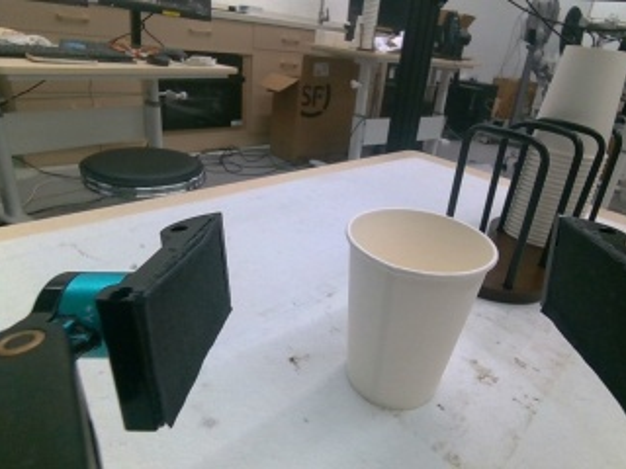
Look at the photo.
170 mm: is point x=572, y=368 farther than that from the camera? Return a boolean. true
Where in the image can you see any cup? x=417, y=301
